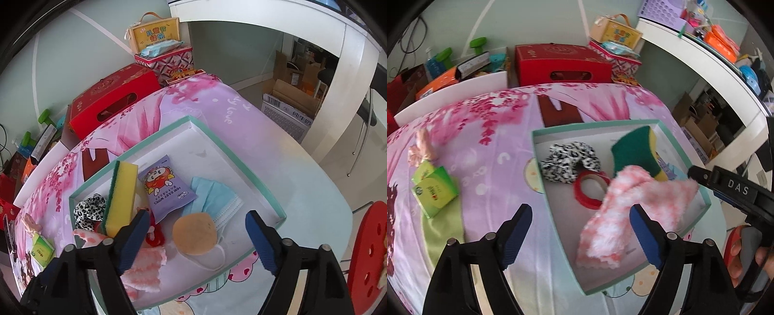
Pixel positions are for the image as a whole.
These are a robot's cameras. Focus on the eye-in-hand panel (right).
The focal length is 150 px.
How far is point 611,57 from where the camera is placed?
469 millimetres

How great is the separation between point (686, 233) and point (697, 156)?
0.282 metres

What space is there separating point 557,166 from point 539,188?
0.041m

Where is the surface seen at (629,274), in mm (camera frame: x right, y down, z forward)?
(61, 134, 142)

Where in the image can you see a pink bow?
[423, 150]

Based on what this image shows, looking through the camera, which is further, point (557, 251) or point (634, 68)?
point (634, 68)

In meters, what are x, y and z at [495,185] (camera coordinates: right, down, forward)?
(-0.119, 0.026, 0.185)

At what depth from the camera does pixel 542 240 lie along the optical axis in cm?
16.5

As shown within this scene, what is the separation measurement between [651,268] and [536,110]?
349 mm

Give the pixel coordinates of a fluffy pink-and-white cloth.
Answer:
(626,210)

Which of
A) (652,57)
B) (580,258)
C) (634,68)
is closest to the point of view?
(580,258)

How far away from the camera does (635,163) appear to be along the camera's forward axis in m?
0.186

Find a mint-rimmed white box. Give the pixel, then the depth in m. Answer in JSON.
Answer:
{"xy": [560, 210], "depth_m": 0.190}

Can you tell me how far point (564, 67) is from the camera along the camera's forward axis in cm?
39.5

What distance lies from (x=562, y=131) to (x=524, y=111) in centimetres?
10.5

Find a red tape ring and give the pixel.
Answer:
(590,191)

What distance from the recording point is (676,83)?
1.018m

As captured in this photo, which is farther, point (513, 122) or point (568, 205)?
point (513, 122)

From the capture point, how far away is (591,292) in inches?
4.70

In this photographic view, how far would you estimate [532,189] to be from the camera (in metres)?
0.197

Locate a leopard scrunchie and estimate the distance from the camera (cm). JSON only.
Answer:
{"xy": [568, 162], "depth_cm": 18.2}

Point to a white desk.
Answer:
(701, 56)

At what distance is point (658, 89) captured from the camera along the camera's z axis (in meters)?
1.029
